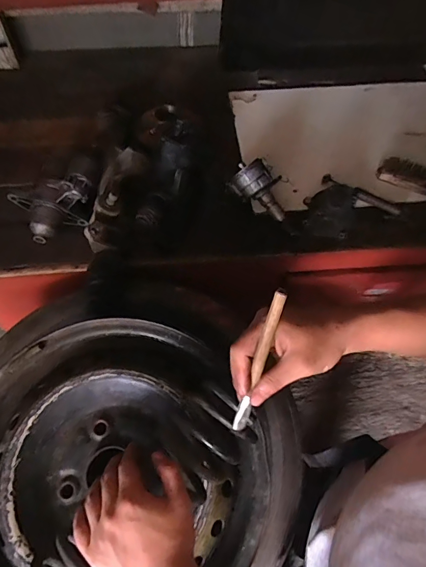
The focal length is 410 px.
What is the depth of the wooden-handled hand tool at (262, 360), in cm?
37.6
